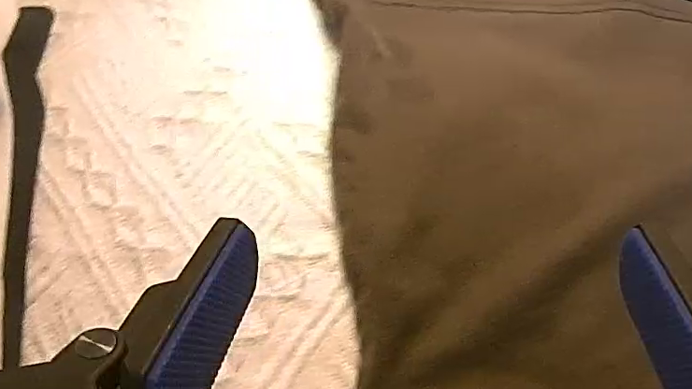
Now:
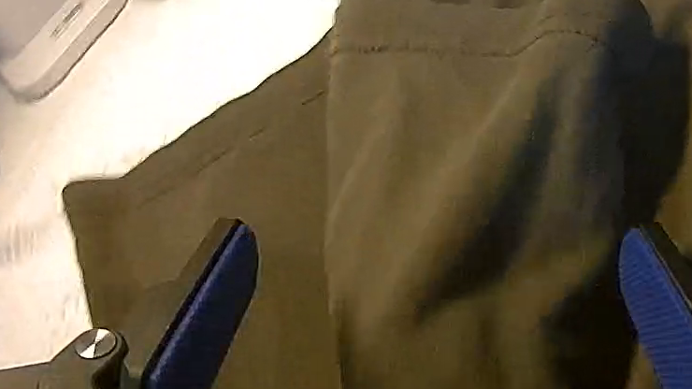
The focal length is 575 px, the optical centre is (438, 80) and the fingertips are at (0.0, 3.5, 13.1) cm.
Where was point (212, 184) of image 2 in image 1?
[460, 23]
